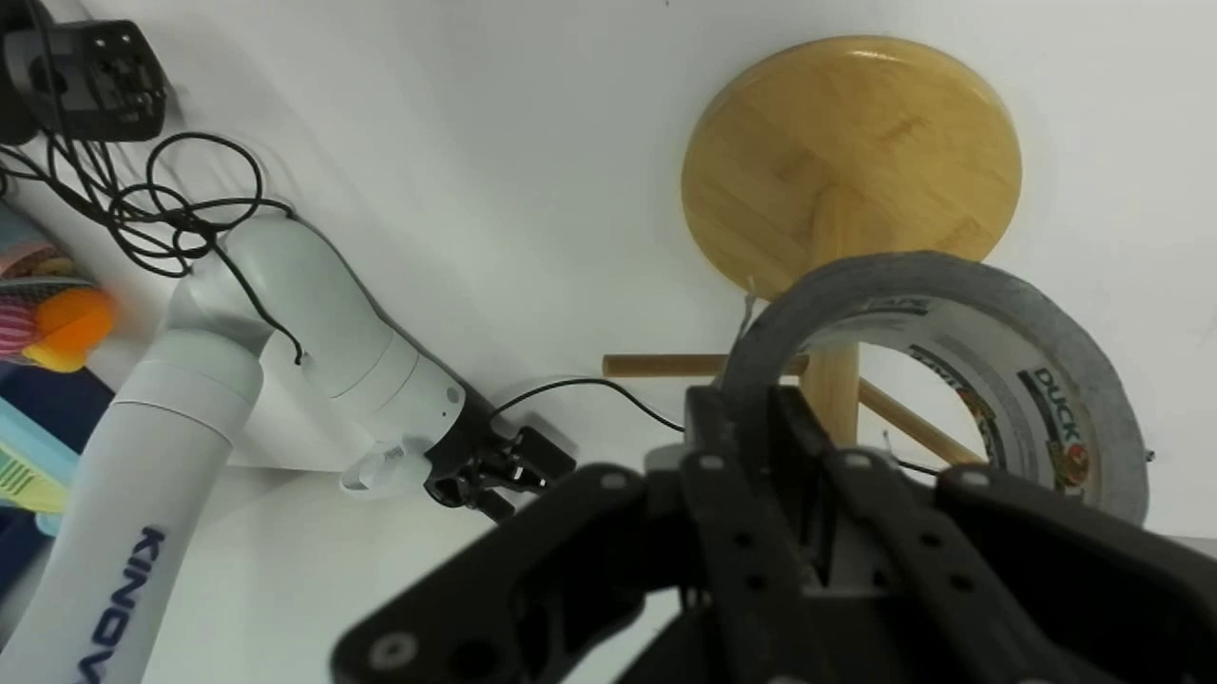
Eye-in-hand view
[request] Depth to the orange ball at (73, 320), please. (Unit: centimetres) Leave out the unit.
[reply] 62.7
